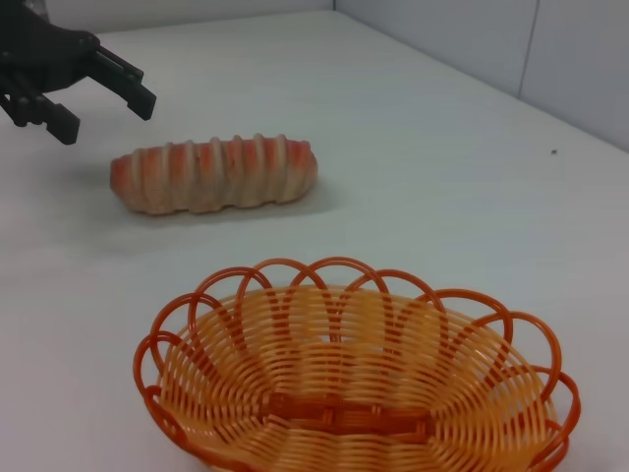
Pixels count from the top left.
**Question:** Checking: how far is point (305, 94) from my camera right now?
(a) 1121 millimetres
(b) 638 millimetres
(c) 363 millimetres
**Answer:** (b)

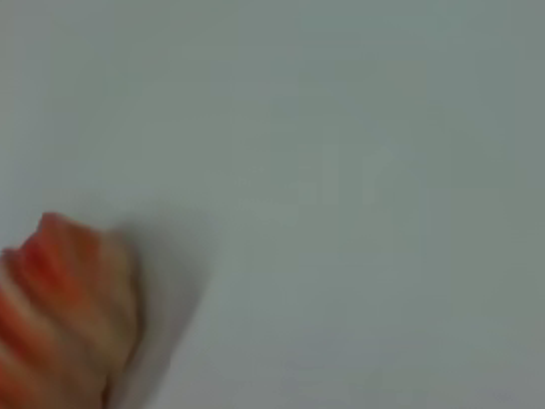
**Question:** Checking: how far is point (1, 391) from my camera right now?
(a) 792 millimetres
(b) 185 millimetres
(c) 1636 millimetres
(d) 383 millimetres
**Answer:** (d)

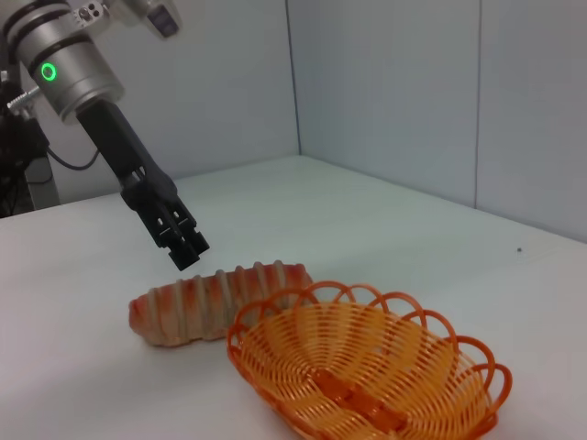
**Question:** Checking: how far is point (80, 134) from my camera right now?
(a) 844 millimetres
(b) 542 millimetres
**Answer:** (a)

